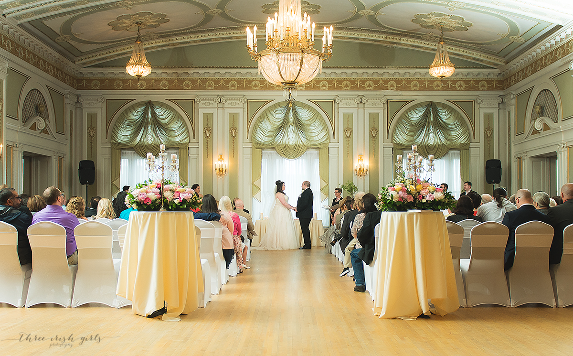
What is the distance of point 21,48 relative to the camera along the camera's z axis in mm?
9594

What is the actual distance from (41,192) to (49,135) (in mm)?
1333

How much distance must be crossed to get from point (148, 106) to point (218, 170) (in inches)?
95.8

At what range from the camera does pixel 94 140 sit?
40.4ft

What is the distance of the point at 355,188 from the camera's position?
12.0 metres

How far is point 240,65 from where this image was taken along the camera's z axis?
1230cm

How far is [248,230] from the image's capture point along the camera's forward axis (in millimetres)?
8547

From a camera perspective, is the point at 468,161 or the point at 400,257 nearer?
the point at 400,257

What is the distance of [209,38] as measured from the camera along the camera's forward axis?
12086 mm

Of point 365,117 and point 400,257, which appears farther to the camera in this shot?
point 365,117

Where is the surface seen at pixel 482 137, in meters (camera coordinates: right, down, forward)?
(4.93, -1.02, 12.33)

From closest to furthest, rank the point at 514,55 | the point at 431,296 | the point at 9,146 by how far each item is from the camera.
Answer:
the point at 431,296 → the point at 9,146 → the point at 514,55

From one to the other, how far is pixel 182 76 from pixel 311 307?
8.78m

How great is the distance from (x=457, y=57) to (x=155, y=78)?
764cm

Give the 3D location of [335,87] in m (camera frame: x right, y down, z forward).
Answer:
(1.26, -2.31, 12.43)

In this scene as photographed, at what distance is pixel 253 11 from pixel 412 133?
16.3 ft

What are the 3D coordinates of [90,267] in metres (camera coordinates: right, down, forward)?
(-2.00, 0.92, 5.01)

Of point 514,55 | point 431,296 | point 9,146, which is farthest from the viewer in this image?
point 514,55

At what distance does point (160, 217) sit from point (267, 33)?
10.6 ft

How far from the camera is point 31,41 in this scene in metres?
9.77

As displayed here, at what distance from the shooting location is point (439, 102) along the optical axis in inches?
491

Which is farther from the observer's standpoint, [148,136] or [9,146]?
[148,136]

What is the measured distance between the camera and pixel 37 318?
4.57 meters
